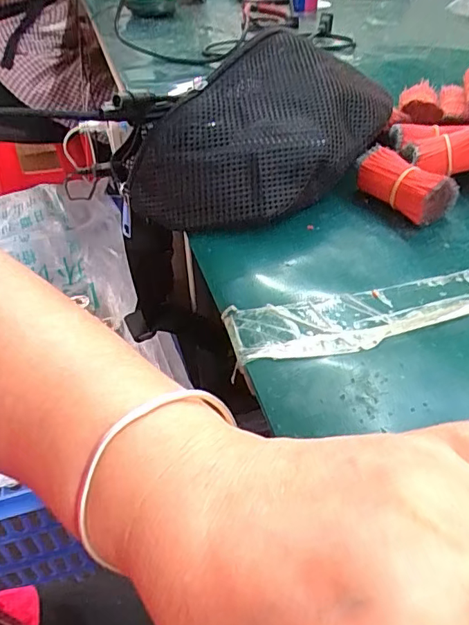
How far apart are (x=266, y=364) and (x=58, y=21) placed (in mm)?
1025

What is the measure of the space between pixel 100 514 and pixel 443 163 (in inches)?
13.92

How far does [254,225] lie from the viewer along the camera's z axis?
36.1 centimetres

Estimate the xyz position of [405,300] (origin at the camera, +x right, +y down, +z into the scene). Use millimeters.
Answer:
(105, -7, 309)

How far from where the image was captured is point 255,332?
292mm

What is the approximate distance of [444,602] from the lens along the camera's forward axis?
11.1 cm

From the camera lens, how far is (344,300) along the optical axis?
1.016 ft

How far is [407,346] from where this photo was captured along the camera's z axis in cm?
27.9

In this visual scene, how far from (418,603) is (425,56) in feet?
2.36

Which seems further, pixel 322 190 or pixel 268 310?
pixel 322 190

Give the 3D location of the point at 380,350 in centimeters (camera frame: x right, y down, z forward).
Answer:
(8.0, 2.1, 27.7)

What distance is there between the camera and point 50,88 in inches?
41.67

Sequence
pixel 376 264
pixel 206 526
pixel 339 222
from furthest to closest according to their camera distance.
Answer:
pixel 339 222, pixel 376 264, pixel 206 526

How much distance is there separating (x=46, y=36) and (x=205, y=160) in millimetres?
883

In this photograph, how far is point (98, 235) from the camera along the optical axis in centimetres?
85.7

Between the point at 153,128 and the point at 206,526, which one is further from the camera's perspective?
the point at 153,128

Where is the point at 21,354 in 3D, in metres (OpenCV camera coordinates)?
(-0.087, 0.017, 0.205)

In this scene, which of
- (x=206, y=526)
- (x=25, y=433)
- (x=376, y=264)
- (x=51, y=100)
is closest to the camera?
(x=206, y=526)

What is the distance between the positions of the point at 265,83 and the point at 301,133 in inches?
1.96

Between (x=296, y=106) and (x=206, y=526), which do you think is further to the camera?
(x=296, y=106)

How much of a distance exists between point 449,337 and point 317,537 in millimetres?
189

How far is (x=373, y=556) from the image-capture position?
11.8 centimetres

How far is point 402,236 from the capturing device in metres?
0.36
